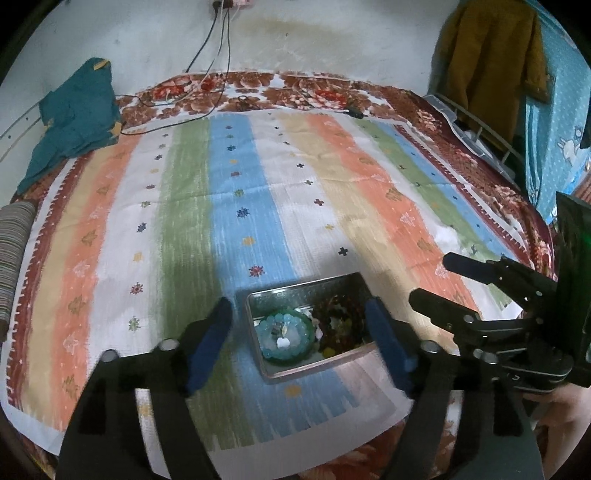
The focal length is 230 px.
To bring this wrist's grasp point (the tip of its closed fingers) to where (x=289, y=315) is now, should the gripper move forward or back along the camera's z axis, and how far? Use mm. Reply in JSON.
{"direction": "forward", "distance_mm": 150}

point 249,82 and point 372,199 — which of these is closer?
point 372,199

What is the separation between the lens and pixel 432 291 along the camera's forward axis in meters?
0.343

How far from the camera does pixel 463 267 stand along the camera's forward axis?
0.555ft

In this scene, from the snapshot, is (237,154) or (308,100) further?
(308,100)

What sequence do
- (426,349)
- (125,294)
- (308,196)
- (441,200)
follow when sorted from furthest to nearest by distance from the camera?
(441,200)
(308,196)
(125,294)
(426,349)

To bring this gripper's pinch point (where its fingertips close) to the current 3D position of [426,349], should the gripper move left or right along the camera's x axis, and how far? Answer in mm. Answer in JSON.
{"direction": "right", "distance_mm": 48}

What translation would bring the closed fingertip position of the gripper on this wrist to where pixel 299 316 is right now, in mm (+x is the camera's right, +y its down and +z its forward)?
(0, 59, 151)

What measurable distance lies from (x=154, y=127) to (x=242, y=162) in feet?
1.284

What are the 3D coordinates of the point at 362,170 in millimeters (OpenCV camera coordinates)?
(156, -181, 527)

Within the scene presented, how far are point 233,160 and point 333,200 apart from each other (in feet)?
0.806

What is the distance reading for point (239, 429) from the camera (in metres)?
0.176

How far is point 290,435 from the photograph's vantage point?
0.176 meters

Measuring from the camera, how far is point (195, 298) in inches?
10.86

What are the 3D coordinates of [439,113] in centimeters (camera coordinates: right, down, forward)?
(78.4, -72.6, 93.7)

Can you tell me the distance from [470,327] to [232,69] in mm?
1116

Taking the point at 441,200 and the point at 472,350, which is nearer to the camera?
the point at 472,350

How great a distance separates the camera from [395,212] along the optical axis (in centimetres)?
45.5

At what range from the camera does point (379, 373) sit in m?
0.236

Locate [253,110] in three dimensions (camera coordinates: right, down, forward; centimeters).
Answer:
(-15.6, -45.5, 67.3)

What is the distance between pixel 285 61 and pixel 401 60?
0.646m

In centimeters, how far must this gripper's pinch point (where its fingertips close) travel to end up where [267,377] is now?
10.4

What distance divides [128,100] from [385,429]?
120.4 cm

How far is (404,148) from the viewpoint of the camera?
693 millimetres

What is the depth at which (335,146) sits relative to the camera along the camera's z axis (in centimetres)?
58.6

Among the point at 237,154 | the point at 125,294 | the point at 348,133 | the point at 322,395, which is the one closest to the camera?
the point at 322,395

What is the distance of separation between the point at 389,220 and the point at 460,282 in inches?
7.73
